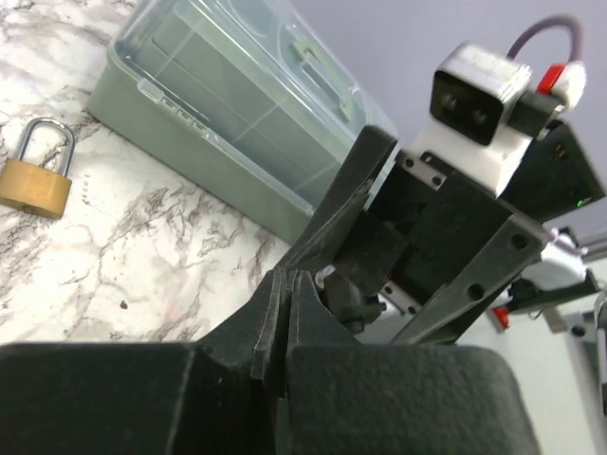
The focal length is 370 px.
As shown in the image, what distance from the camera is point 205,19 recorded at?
34.9 centimetres

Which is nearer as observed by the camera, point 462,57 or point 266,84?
point 462,57

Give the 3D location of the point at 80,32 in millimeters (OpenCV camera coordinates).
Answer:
(-298, -262, 483)

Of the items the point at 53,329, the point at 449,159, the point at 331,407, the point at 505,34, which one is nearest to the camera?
the point at 331,407

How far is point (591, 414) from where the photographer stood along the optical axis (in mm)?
1928

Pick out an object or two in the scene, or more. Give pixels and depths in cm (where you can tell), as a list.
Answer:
- clear plastic box (237,103)
- brass padlock (37,180): 36.1 cm

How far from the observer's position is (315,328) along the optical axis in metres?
0.088

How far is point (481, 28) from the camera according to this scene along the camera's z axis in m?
0.574

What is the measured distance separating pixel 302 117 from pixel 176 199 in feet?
0.676

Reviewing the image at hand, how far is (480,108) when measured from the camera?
0.616 feet

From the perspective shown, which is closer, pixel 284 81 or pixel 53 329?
pixel 53 329

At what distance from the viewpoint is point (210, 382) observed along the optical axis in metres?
0.045

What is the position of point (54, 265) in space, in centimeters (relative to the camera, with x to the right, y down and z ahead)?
(-24.8, 3.3, 36.2)

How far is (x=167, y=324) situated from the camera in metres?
0.429

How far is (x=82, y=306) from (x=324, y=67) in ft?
1.342

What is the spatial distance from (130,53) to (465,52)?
1.093 feet

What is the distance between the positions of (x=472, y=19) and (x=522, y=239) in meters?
0.532

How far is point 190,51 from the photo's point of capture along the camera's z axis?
37.1 cm
